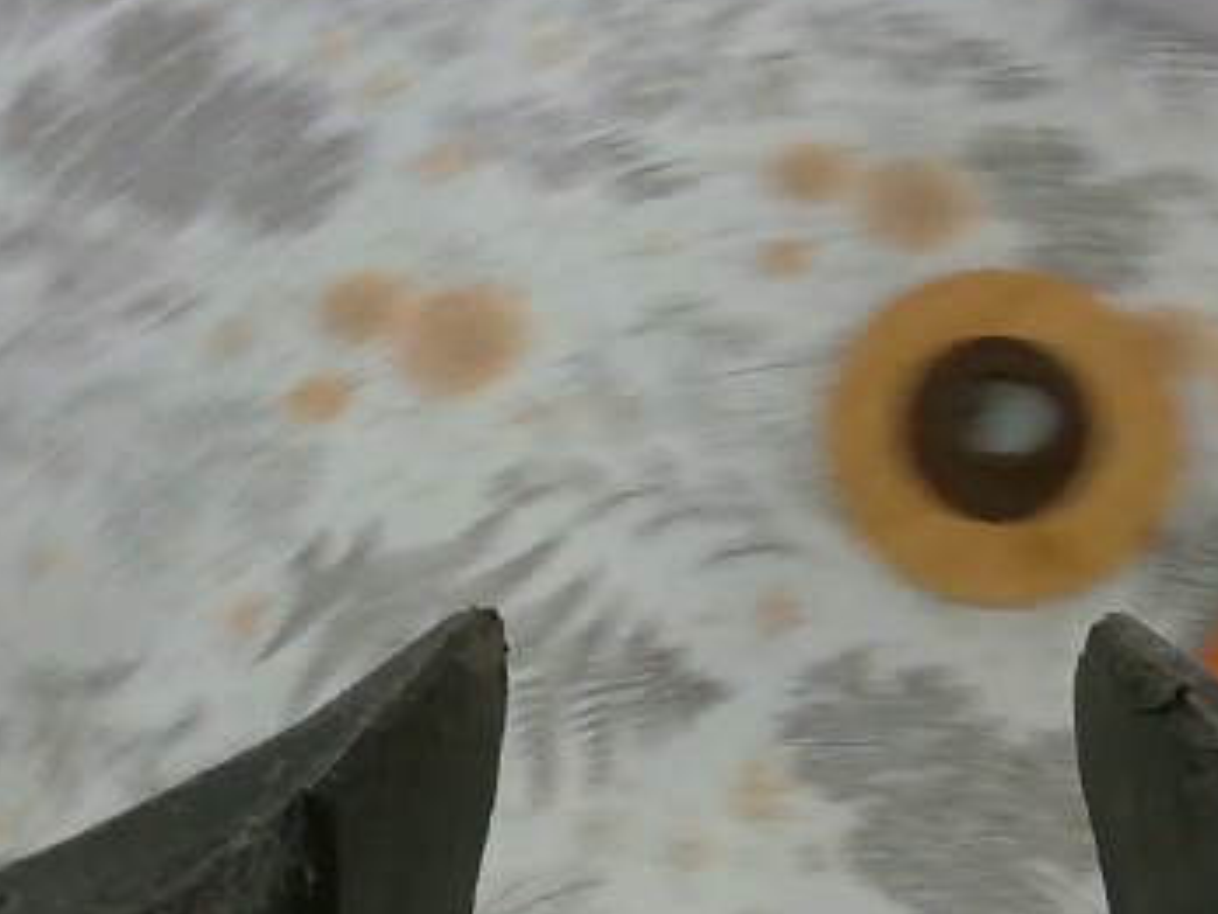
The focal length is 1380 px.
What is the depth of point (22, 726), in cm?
45.1
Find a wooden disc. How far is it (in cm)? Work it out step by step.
Pixel: (978, 523)
Edge pixels: (841, 490), (1166, 382)
Size in the image = sqrt((1166 - 841)**2 + (490 - 382)**2) = 342 px
Real size ~ 11.6 cm
Distance from the camera = focal length * real size / size in the image = 1380 * 11.6 / 342 = 46.8 cm
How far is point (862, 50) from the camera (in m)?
0.532
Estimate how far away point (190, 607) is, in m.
0.464
